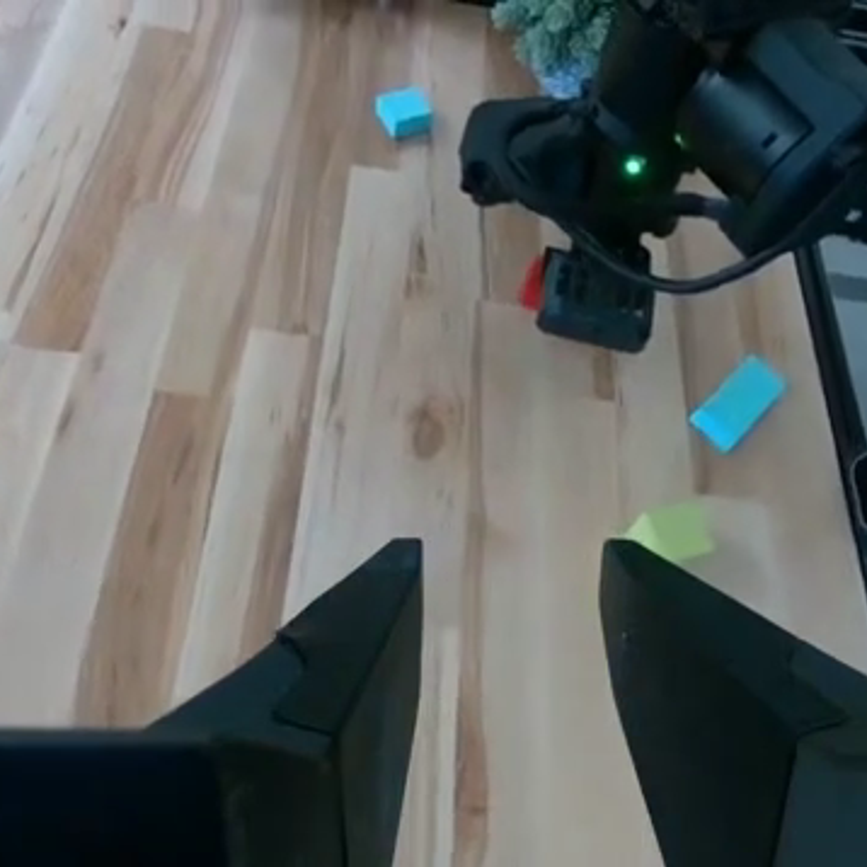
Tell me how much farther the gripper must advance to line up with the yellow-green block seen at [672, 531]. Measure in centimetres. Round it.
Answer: 26 centimetres.
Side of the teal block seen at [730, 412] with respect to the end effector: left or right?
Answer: Right.
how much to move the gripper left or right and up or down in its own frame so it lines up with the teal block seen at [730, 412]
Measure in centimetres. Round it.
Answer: 15 centimetres to the right, 9 centimetres down.
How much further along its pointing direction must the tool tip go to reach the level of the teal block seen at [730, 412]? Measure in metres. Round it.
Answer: 0.35 metres.
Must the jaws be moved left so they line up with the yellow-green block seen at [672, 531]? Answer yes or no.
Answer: No.
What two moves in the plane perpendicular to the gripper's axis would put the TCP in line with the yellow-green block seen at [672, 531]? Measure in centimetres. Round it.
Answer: 10 centimetres to the right, 12 centimetres down.
